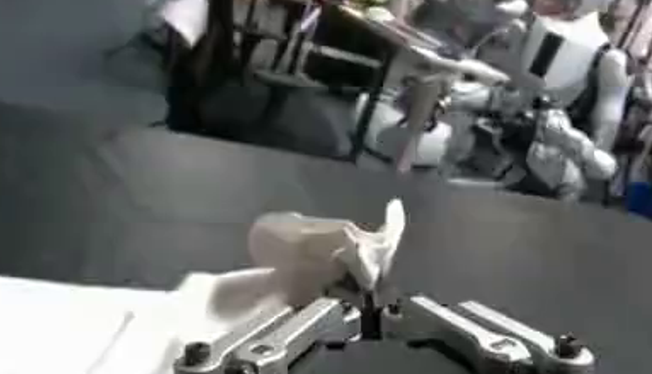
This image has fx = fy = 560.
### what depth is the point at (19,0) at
151.1 inches.

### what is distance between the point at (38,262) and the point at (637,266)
24.0 inches.

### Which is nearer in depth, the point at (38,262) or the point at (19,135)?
The point at (38,262).

